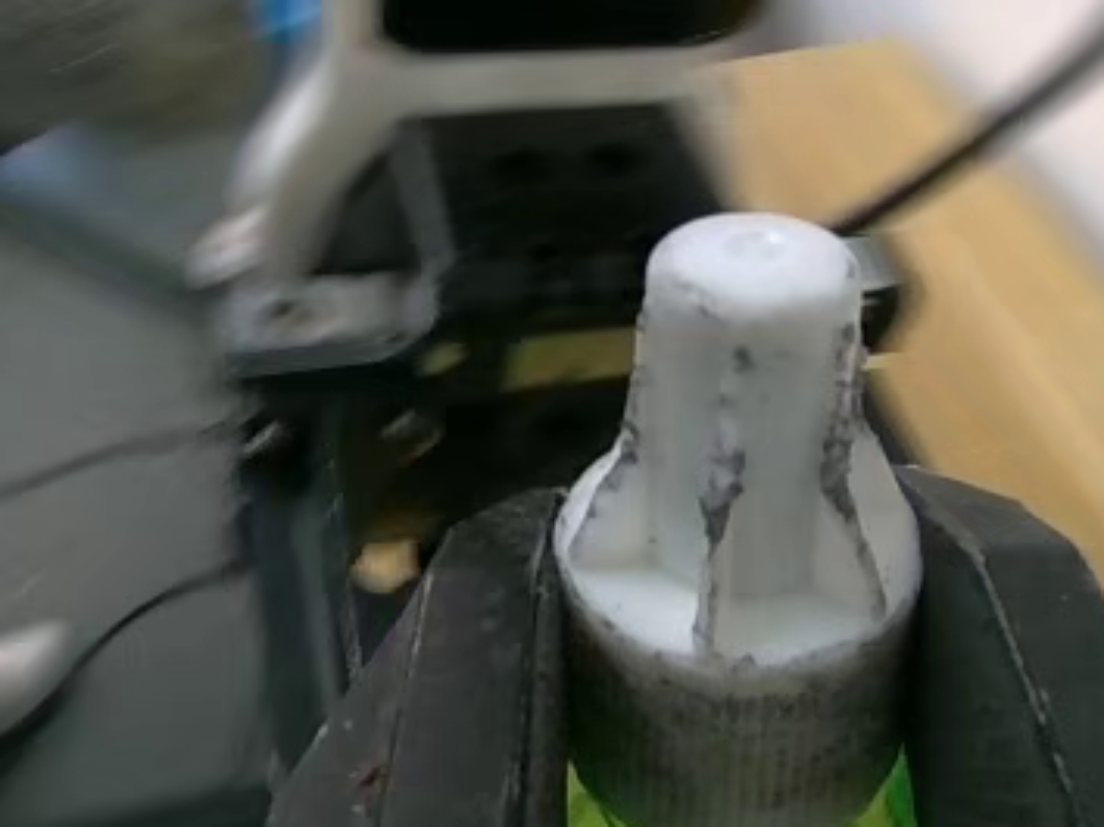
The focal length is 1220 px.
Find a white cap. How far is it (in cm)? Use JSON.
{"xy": [740, 535], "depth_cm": 7.6}
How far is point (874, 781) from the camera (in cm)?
8.6
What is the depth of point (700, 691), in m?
0.077
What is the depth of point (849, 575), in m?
0.078
